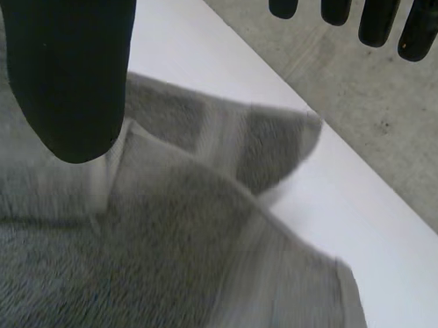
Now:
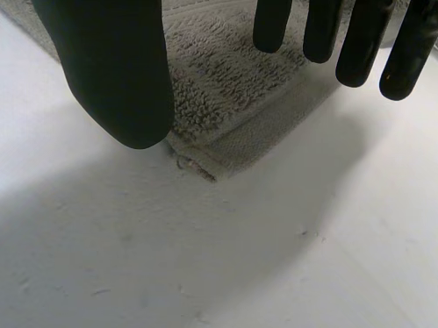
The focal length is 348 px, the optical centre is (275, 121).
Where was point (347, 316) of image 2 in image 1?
out of view
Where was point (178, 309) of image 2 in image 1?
out of view
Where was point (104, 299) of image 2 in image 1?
out of view
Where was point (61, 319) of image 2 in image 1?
out of view
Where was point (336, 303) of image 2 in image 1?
out of view
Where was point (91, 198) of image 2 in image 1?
out of view
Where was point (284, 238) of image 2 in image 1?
out of view
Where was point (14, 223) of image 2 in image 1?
out of view
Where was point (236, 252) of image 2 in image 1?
out of view
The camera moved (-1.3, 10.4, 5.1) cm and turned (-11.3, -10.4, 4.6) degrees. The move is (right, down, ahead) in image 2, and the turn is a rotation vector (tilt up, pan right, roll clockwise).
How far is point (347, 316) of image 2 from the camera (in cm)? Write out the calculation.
In image 1: out of view, so can't triangulate
Depth: about 10.7 cm
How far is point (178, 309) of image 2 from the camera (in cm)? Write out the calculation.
In image 1: out of view, so can't triangulate
Depth: about 8.7 cm
